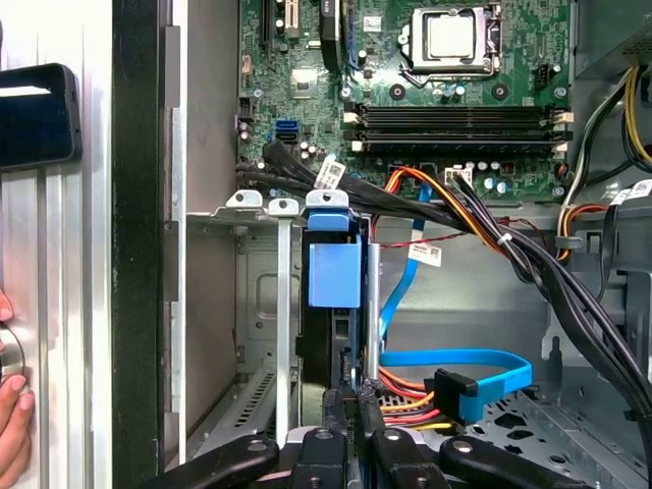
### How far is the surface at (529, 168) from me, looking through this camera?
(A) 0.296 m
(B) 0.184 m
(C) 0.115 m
(A)

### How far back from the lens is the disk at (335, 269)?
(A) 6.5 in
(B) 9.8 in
(A)

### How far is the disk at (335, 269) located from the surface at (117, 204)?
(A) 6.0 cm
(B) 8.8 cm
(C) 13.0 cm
(B)

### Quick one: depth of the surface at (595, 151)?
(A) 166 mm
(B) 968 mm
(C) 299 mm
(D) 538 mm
(C)

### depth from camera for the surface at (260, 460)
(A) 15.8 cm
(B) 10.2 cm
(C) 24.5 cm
(B)

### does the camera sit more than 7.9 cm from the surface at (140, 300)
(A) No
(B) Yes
(B)

